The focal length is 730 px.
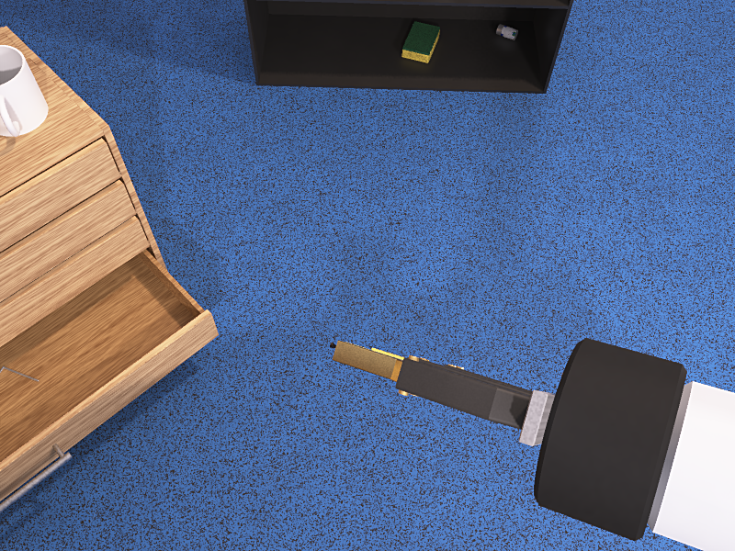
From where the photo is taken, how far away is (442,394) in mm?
297

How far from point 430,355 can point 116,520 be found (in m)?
0.62

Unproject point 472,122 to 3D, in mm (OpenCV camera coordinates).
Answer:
(248, -361, 1720)

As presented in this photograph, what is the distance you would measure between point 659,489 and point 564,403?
0.05 metres

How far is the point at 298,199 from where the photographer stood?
62.61 inches

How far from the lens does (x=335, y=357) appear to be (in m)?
0.34

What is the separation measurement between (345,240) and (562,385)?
125.6 centimetres

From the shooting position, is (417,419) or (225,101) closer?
(417,419)

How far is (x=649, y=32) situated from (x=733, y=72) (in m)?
0.23

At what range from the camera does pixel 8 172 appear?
3.293ft

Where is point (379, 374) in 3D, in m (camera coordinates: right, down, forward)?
(0.006, 0.044, 0.326)

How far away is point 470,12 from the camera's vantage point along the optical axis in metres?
1.89

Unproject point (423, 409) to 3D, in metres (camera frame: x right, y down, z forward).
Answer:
(0.102, 0.245, 1.337)

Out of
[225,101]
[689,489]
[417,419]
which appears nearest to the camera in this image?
[689,489]

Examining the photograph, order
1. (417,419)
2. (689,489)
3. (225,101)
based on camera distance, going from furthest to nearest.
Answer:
(225,101) > (417,419) > (689,489)

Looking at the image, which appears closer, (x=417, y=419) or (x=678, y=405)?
(x=678, y=405)

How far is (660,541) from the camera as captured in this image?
121.9cm

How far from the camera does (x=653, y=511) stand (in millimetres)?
283

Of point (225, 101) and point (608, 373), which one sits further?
point (225, 101)

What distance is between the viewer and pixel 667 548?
1213 millimetres

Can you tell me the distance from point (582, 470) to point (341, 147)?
1447 mm

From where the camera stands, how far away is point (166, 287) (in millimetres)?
1341

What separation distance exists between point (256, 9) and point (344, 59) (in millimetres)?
245
